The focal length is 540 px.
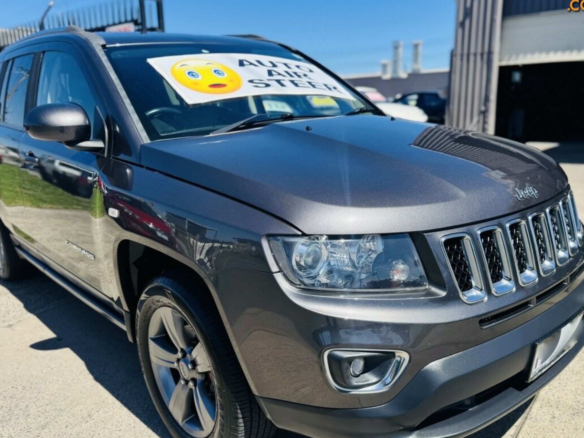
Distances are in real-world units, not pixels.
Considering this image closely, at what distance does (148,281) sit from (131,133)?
0.67 meters

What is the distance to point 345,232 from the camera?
67.2 inches

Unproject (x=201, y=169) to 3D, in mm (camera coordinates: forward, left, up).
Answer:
(2053, 343, 187)

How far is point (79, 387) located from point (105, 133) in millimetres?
1424

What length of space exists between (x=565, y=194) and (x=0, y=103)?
3905 mm

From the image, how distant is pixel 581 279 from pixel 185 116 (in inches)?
75.5

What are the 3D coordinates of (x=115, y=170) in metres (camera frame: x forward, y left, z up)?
(2.42, 0.79, 0.22)

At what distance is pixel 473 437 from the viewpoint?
2440 mm

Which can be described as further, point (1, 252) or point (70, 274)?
point (1, 252)

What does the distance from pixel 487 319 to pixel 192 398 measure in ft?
4.08

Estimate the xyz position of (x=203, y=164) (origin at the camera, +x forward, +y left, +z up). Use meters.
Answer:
(2.06, 0.34, 0.21)

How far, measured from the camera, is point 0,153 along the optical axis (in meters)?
3.77

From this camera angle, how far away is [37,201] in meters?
3.24

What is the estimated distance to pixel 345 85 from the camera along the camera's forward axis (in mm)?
3747

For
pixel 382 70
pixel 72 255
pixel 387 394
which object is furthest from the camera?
pixel 382 70

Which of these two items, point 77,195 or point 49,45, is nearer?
point 77,195

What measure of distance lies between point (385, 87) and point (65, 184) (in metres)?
37.9

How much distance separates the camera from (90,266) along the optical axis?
281 centimetres

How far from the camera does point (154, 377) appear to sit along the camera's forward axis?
242 centimetres

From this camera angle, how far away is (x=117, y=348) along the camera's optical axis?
11.1ft

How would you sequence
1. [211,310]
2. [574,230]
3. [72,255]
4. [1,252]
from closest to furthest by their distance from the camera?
[211,310] < [574,230] < [72,255] < [1,252]

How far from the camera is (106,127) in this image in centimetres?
251

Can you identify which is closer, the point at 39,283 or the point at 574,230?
the point at 574,230
